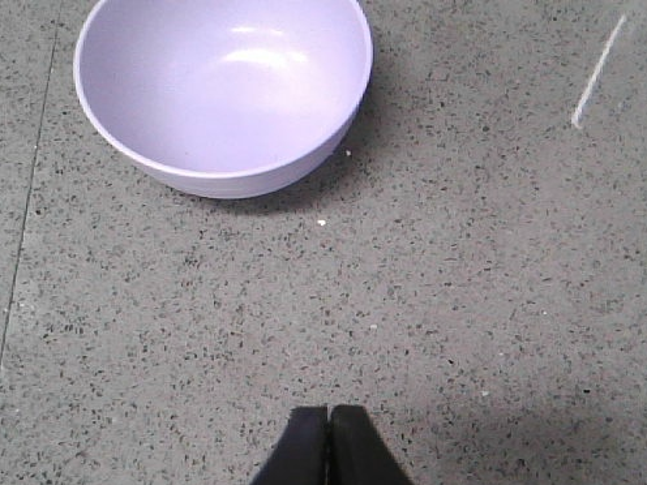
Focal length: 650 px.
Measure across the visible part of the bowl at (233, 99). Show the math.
Actual size ≈ 12.3 cm
Edges: (78, 99), (361, 99)
Size in pixels = 361 - 78 = 283 px
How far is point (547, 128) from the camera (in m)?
0.344
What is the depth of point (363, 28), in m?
0.294
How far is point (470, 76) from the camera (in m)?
0.357
